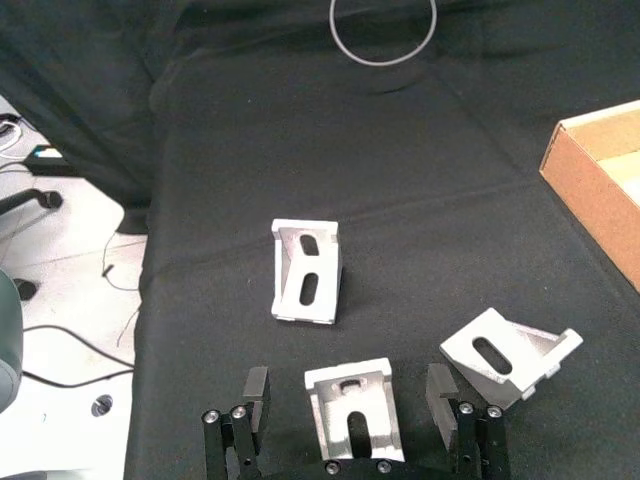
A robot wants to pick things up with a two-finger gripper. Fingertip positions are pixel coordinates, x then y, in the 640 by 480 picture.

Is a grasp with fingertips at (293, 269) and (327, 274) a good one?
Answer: No

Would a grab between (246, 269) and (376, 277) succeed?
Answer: Yes

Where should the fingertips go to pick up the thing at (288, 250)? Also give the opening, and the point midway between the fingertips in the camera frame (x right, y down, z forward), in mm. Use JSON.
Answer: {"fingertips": [[259, 275], [360, 282]], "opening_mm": 58, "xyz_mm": [-6, 21, 222]}

